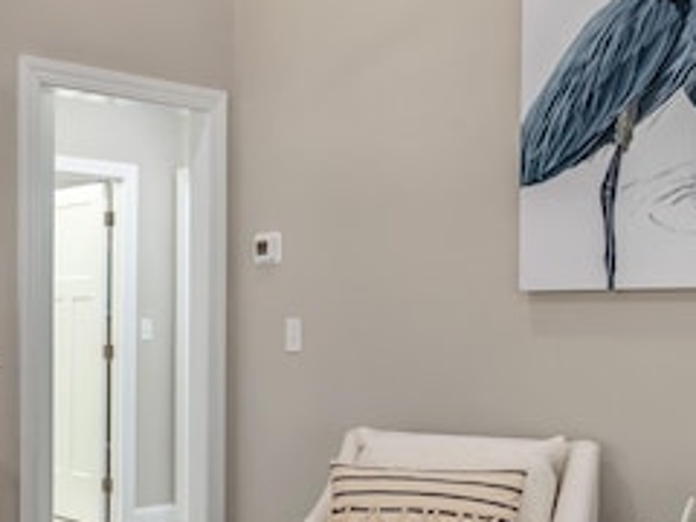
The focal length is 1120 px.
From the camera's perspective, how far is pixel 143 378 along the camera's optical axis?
5.96 meters

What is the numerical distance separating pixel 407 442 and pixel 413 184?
2.99 ft

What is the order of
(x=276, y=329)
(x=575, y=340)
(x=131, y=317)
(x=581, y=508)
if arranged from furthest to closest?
1. (x=131, y=317)
2. (x=276, y=329)
3. (x=575, y=340)
4. (x=581, y=508)

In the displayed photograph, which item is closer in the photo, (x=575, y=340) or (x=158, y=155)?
(x=575, y=340)

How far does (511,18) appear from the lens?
3.46 m

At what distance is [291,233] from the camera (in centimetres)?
405

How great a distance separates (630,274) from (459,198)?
61cm

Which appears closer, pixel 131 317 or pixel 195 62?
pixel 195 62

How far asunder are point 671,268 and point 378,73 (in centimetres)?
120

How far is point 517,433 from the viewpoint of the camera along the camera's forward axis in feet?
11.0

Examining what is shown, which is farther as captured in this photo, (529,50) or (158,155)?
(158,155)

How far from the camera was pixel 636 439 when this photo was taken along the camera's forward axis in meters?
3.14

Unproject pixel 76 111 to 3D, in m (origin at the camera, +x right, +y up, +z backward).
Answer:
(-1.39, 0.77, -5.67)

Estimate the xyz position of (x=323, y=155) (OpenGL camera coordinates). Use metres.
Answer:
(-0.10, 0.36, -3.96)

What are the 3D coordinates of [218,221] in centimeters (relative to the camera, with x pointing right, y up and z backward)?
(-49, 15, -422)

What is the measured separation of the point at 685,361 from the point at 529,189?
646 millimetres

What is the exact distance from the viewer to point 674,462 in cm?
307

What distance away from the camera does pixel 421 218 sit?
3.65m

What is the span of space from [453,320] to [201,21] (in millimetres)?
1523

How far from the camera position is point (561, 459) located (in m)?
3.04

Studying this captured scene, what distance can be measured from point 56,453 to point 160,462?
676 millimetres

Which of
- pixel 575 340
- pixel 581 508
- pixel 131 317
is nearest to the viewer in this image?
pixel 581 508

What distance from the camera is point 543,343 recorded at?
333 cm
